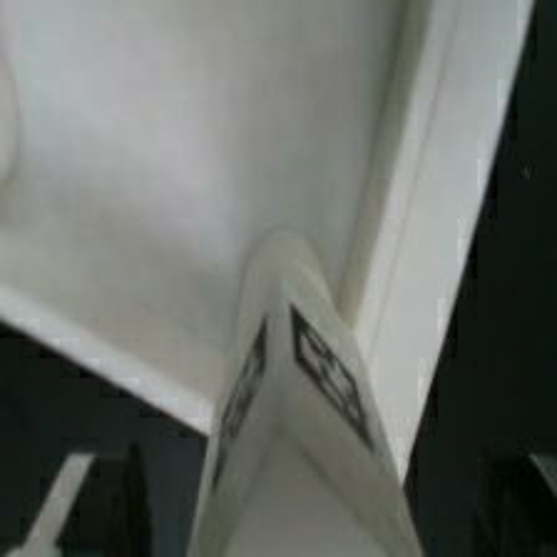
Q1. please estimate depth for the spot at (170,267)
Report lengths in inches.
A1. 5.7 in.

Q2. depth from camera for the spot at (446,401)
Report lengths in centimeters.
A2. 15.9 cm.

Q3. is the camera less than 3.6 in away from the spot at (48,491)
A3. No.

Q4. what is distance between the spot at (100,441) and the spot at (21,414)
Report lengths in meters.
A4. 0.030 m.

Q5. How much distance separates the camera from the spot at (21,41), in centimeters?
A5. 13.0 cm.

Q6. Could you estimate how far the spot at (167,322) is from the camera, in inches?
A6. 5.7 in.

